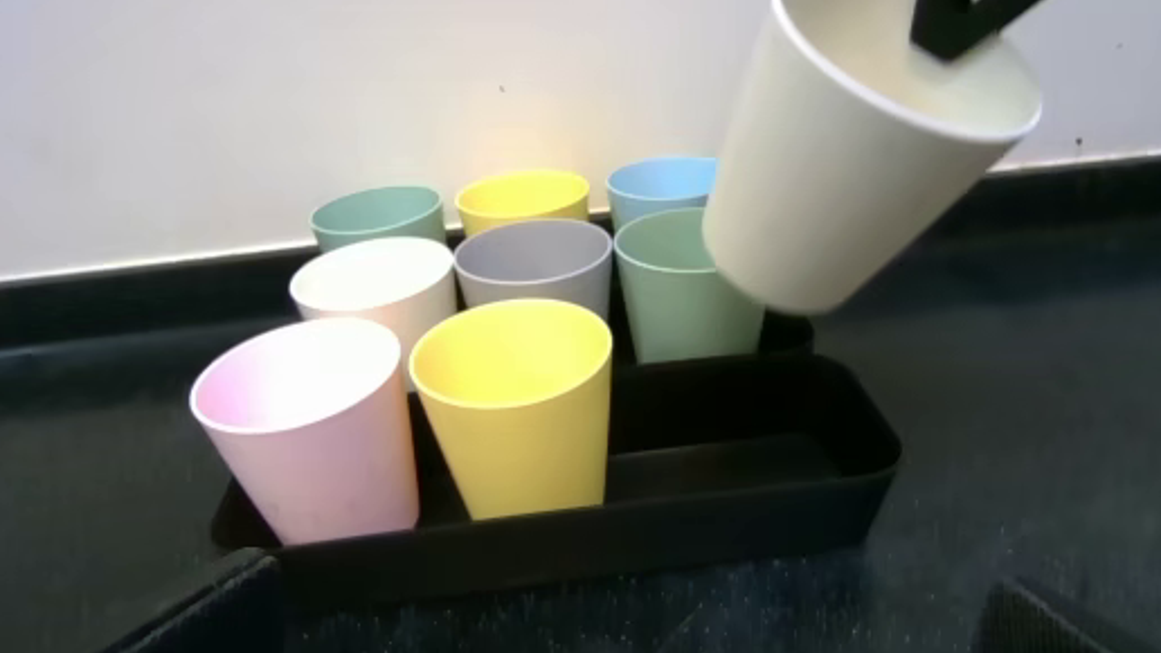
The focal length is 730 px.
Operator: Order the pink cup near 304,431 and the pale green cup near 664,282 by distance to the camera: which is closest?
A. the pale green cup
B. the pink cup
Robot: B
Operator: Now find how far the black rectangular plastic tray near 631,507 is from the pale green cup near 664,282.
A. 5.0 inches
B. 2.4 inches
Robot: A
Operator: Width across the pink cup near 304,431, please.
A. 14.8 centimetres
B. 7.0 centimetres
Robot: B
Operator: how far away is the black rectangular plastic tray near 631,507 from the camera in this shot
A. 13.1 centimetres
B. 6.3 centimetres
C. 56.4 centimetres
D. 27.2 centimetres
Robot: D
